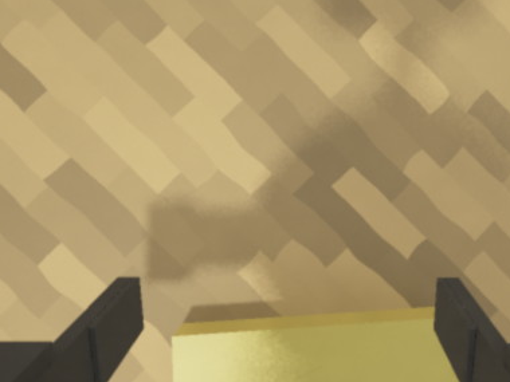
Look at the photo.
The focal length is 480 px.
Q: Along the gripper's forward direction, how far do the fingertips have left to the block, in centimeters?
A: 1.8 cm.
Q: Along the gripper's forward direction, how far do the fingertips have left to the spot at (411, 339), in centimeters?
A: 2.6 cm.
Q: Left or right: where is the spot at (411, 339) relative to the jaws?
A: Right.
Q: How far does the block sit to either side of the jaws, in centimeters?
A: Right by 0.7 cm.
